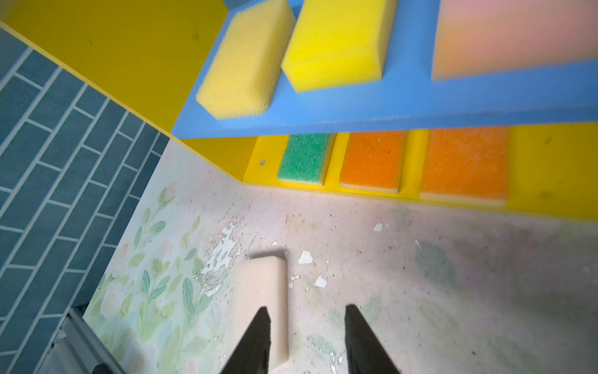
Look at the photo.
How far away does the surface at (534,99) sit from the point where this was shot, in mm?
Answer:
approximately 104mm
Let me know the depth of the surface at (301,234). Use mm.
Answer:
approximately 298mm
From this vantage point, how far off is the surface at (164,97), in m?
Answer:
approximately 0.250m
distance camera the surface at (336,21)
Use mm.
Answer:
approximately 147mm
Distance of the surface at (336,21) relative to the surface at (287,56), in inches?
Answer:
approximately 1.6in
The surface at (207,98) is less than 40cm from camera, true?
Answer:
yes
